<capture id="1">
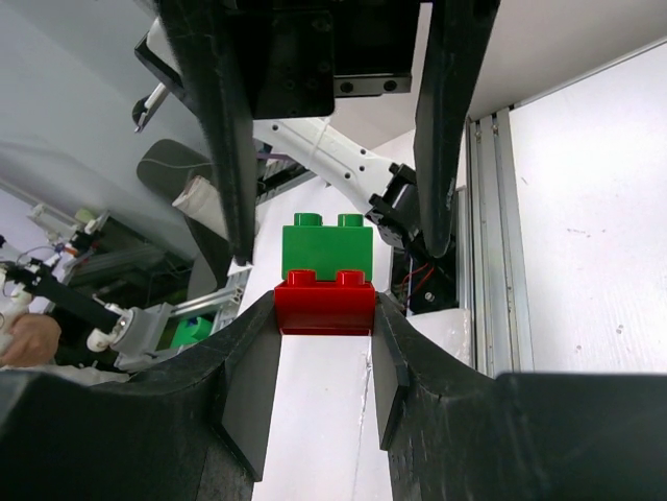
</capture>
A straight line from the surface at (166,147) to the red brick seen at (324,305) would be 274 cm long.
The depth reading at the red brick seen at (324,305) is 13 cm.
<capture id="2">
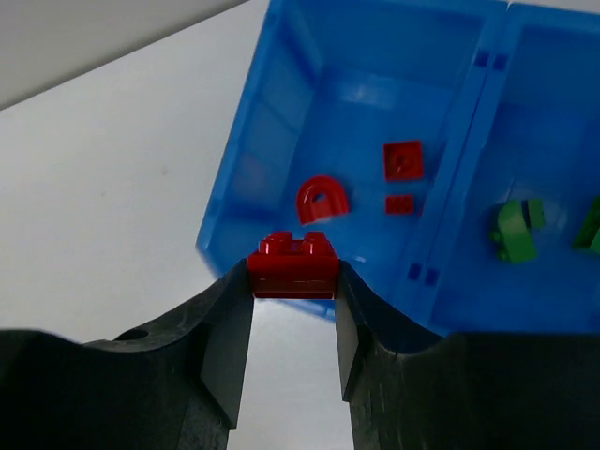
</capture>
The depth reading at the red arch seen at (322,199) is 34 cm.
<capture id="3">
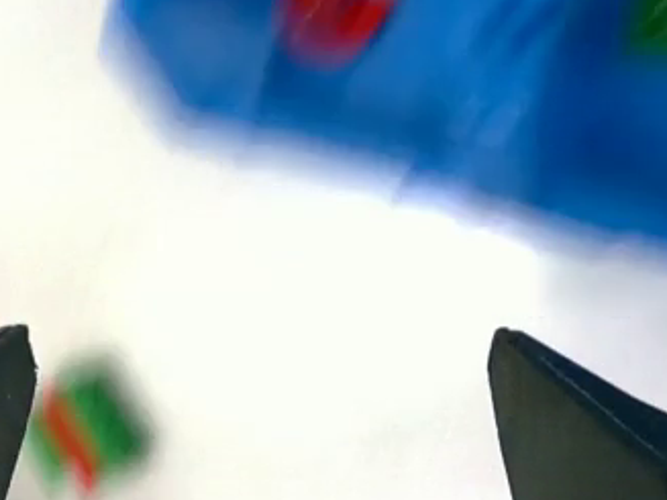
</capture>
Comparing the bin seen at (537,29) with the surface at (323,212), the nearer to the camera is the bin seen at (537,29).
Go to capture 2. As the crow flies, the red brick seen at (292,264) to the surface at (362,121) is 25 cm.
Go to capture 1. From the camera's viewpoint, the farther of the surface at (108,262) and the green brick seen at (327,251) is the surface at (108,262).
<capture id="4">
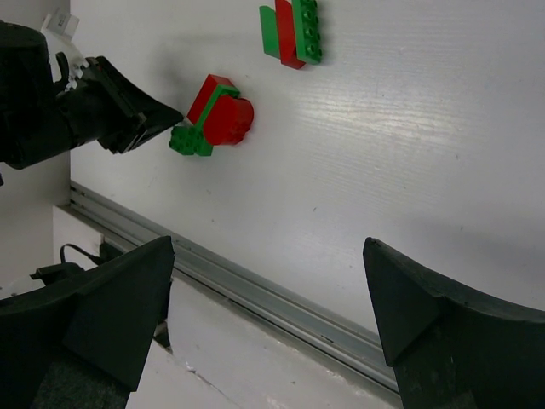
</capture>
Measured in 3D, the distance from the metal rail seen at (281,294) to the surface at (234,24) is 34 cm.
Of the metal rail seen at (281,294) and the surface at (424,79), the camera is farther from the metal rail seen at (281,294).
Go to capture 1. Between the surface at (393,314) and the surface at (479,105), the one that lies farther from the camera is the surface at (479,105).
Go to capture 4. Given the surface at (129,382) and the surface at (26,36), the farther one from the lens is the surface at (26,36).
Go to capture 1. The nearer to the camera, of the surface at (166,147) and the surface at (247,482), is the surface at (247,482).
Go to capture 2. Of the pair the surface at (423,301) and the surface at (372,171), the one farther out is the surface at (372,171).
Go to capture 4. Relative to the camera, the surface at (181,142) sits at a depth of 45 cm.
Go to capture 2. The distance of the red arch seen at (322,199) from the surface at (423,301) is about 15 cm.
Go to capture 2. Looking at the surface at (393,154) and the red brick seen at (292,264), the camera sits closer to the red brick seen at (292,264).
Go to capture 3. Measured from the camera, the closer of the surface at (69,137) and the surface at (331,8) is the surface at (331,8).
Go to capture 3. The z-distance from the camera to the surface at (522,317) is 36 cm.
